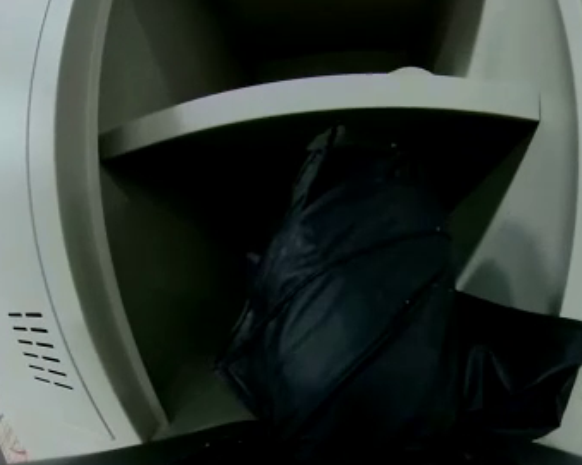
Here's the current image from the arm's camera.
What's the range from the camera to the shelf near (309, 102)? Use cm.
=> 14.3 centimetres
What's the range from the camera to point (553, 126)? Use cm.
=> 10.3 centimetres
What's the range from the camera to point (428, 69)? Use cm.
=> 33.5 centimetres
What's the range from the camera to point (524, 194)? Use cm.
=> 13.4 centimetres
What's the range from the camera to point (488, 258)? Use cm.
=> 18.3 centimetres
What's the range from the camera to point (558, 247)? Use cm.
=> 9.8 centimetres
